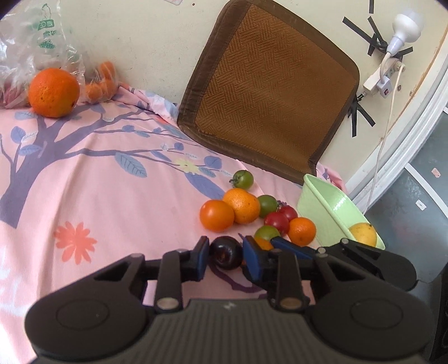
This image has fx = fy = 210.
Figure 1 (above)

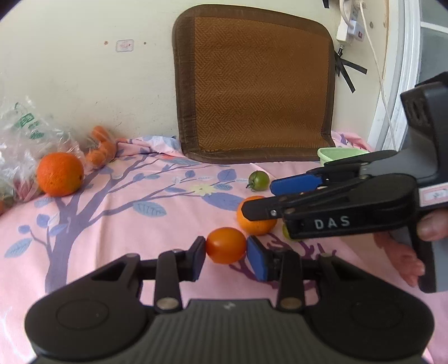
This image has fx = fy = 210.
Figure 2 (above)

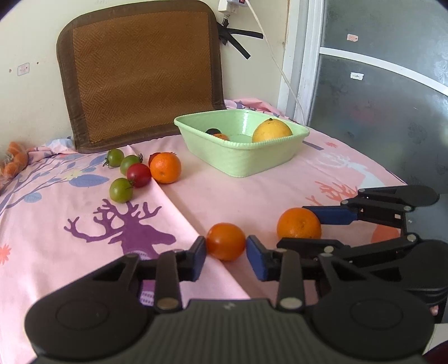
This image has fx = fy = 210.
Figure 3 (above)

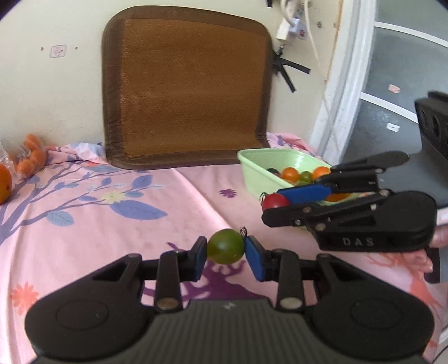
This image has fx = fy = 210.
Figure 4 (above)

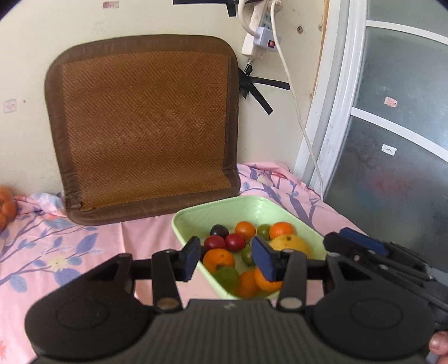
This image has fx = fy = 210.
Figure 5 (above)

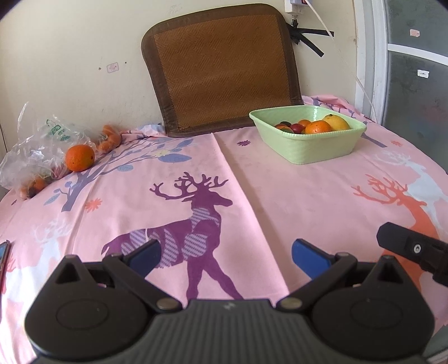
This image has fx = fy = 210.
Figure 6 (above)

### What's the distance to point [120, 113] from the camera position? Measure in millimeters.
495

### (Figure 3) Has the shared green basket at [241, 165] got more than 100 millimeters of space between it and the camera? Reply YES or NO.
YES

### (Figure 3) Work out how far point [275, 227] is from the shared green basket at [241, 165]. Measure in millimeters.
91

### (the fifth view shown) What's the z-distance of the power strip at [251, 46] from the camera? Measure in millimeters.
347

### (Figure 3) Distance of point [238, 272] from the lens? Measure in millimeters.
157

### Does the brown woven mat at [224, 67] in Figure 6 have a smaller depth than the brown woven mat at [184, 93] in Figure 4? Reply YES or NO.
NO

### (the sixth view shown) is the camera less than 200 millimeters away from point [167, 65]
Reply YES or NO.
NO

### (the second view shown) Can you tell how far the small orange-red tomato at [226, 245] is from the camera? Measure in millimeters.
145

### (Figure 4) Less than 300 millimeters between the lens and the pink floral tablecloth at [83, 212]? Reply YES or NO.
YES

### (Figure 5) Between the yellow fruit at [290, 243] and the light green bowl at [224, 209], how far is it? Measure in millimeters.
125

